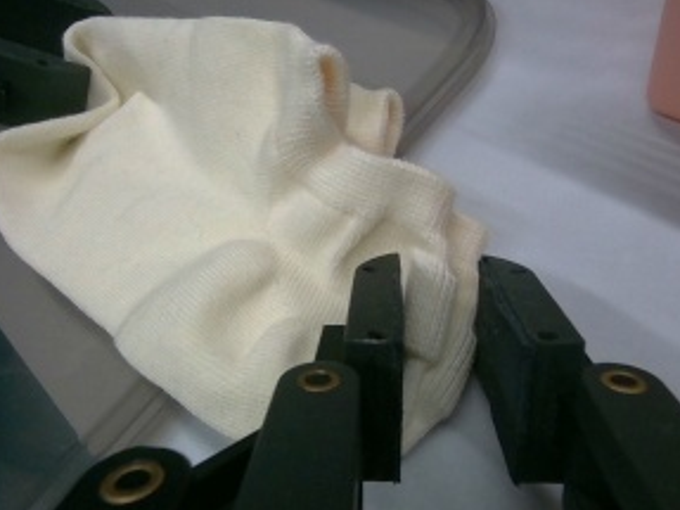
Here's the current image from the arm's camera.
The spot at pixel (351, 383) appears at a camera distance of 66 mm.
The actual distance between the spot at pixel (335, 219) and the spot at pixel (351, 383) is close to 39 mm.
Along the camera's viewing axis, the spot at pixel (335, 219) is 97 mm out.
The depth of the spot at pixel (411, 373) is 87 mm.
